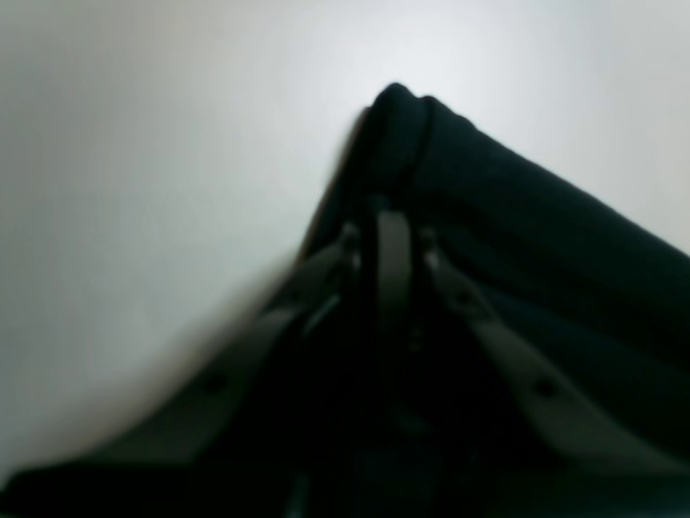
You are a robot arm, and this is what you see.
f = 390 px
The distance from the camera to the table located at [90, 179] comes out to 11 centimetres.
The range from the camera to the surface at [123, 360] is 11 centimetres.
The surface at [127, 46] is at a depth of 11 centimetres.
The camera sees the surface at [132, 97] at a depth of 11 centimetres.
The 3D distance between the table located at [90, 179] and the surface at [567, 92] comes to 16 centimetres.
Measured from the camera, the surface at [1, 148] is 10 centimetres away.
